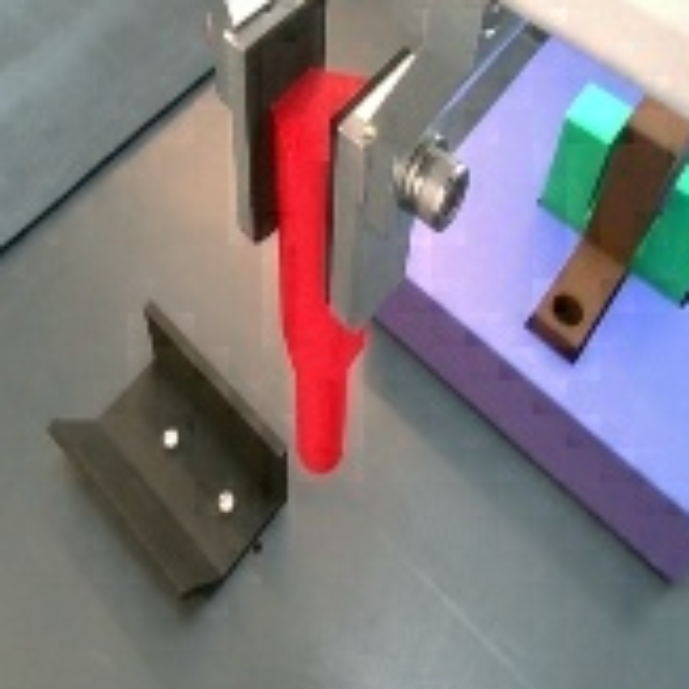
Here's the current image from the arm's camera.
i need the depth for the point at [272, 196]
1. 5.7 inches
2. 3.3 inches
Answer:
1
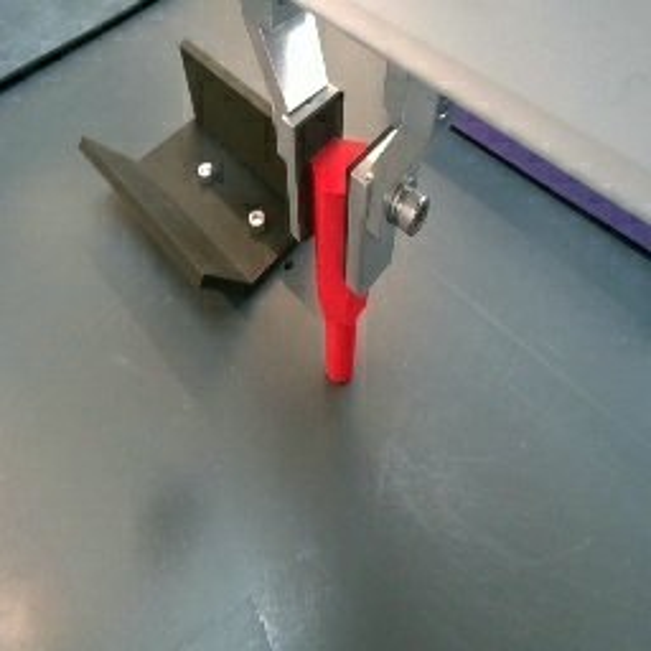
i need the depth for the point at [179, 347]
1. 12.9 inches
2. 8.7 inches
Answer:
2
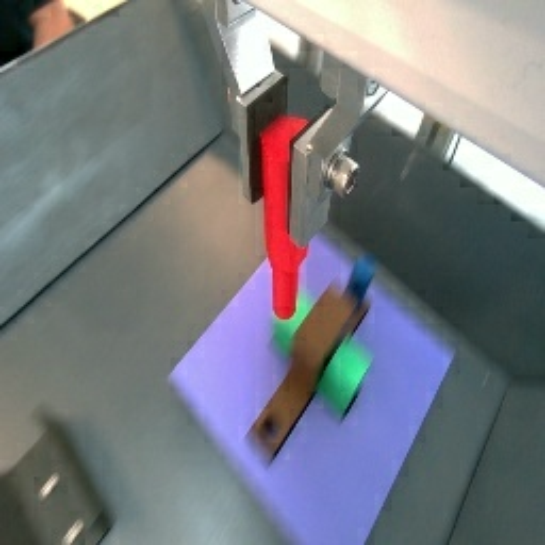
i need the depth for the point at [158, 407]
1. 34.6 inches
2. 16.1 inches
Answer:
2
